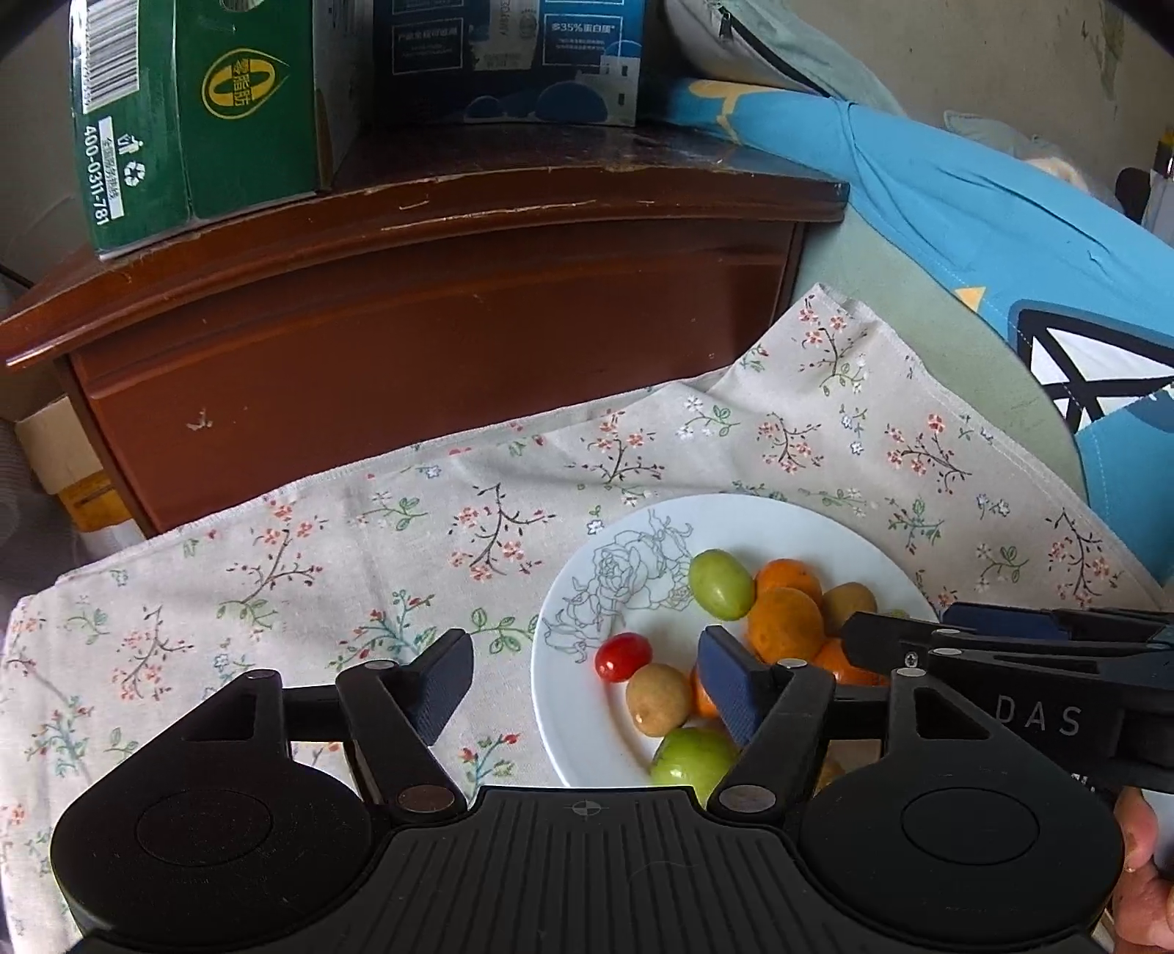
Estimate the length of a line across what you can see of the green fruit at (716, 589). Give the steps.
Physical size: about 2.6 cm
Opposite edges: (700, 605), (741, 565)
Size in the image = sqrt((741 - 700)^2 + (605 - 565)^2) = 57 px
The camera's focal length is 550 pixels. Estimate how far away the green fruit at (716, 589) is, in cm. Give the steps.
Distance from the camera = focal length * physical size / size in the image = 550 * 2.6 / 57 = 25.1 cm
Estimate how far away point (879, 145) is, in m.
0.25
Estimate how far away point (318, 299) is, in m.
0.22
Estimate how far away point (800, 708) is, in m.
0.08
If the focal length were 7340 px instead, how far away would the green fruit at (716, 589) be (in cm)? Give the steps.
Distance from the camera = focal length * physical size / size in the image = 7340 * 2.6 / 57 = 334.8 cm
